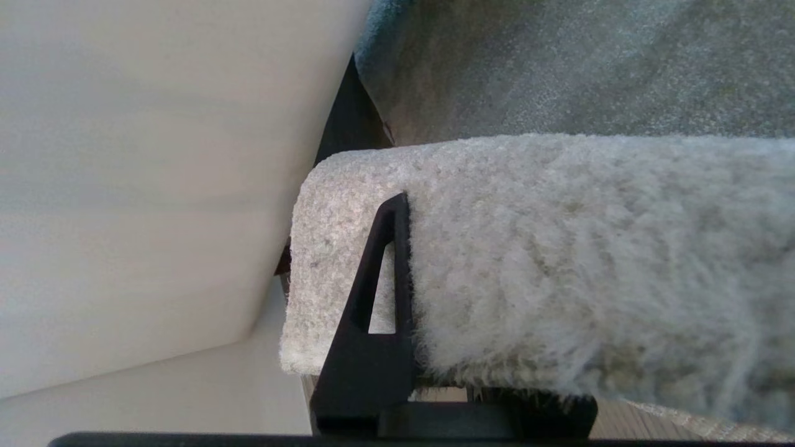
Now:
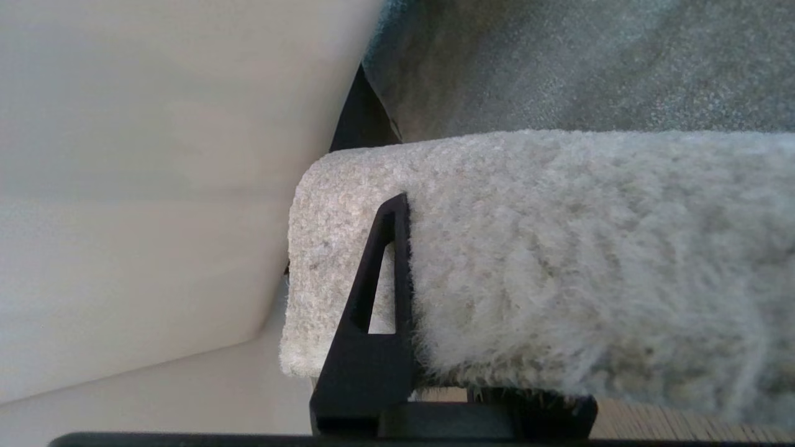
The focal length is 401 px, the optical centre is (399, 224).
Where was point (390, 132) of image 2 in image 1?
[383, 136]
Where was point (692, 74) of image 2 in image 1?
[689, 93]
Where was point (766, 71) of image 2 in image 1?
[764, 94]
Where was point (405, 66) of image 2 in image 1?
[399, 69]
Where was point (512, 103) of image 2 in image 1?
[505, 113]
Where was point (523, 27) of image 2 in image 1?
[518, 36]
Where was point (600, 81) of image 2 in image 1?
[594, 95]
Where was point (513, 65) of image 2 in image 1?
[507, 74]
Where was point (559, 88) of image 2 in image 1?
[553, 100]
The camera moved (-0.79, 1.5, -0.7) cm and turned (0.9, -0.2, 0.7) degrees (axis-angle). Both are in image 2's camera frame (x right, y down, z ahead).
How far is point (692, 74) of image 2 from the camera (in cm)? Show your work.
In image 1: (689, 93)
Lens distortion: small
With the camera's turn undone = (689, 93) rotated by (-0.9, 0.2, -0.7) degrees = (688, 96)
Shift in y = 96 − 74 = 22 px
Pixels from centre = 96 − 224 = -128 px
Depth = (focal length × move down − pixels from centre × move ahead) / shift = (401 × 1.5 − (-128) × (-0.7)) / 22 = (601.5 − 89.6) / 22 = 511.9 / 22 = 23.3 cm
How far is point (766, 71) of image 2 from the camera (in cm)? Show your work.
In image 1: (764, 94)
Lens distortion: small
With the camera's turn undone = (764, 94) rotated by (-0.9, 0.2, -0.7) degrees = (763, 96)
Shift in y = 96 − 71 = 25 px
Pixels from centre = 96 − 224 = -128 px
Depth = (focal length × move down − pixels from centre × move ahead) / shift = (401 × 1.5 − (-128) × (-0.7)) / 25 = (601.5 − 89.6) / 25 = 511.9 / 25 = 20.5 cm
